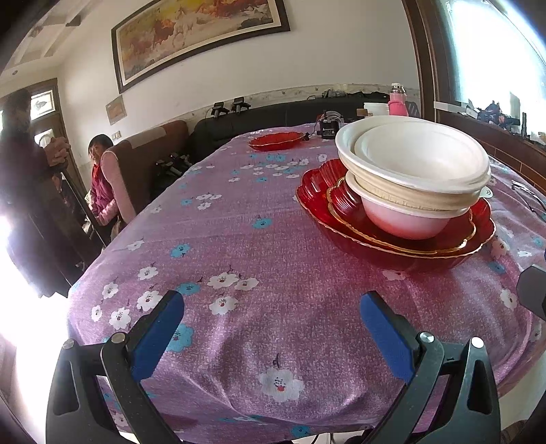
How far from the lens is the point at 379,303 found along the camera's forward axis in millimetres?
92

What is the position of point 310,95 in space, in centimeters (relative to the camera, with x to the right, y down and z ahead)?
(34.1, -120.1, 157.2)

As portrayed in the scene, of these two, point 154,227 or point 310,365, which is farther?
point 154,227

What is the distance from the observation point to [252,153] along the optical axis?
526mm

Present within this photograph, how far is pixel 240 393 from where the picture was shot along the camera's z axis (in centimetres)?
9.1

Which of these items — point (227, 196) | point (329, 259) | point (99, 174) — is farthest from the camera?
point (99, 174)

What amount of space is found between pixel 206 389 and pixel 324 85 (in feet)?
6.67

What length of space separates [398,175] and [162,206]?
33.9 cm

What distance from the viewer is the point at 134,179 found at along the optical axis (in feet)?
3.81

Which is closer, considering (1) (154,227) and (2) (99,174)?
(1) (154,227)

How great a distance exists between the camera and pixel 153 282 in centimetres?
17.2

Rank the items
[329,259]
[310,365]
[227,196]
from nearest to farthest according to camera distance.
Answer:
[310,365]
[329,259]
[227,196]

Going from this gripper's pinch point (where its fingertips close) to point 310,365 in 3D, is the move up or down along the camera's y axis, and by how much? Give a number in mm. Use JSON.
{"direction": "down", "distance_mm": 42}

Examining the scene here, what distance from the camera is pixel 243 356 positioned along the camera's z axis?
11.0cm

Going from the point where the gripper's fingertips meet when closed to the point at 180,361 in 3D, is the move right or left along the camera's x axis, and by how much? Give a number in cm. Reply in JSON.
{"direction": "left", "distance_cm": 5.9}

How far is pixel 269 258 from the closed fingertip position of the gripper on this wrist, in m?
0.06

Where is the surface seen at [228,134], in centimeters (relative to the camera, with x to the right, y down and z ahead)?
(-36.5, -79.4, 159.5)

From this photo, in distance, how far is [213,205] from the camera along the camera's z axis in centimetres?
29.9

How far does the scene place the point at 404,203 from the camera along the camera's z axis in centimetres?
12.5

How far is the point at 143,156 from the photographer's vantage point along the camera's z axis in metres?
1.21

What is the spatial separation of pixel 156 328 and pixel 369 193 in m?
0.16

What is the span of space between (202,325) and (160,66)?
240.0 cm

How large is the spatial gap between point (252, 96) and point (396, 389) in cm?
203.5

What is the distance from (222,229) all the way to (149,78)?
92.75 inches

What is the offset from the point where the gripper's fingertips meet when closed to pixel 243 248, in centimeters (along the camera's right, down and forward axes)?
(-2.8, -1.6, 7.6)

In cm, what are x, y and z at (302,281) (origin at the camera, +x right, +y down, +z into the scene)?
(2.3, 4.0, 15.7)

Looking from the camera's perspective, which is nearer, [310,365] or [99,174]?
[310,365]
